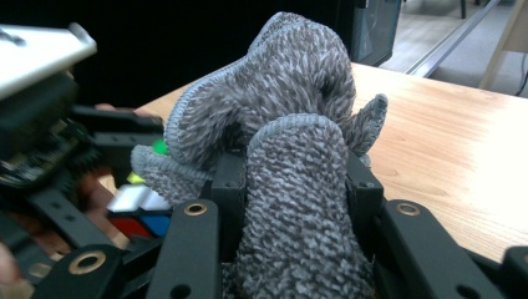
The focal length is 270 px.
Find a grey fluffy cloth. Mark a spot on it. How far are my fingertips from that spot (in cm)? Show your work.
Where the fingertips would meet: pixel (284, 165), depth ≈ 11.2 cm
Grey fluffy cloth: pixel (270, 105), depth ≈ 9.0 cm
Forward = object depth - fingertip depth = 9.0 - 11.2 = -2.2 cm
Right of the fingertips ≈ -0.6 cm
Down from the fingertips ≈ -2.1 cm
Straight-line distance = √(forward² + right² + down²) = √((-2.2)² + (-0.6)² + (-2.1)²) = 3.1 cm
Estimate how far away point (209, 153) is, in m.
0.09
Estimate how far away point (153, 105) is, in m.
0.49
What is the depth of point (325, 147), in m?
0.08
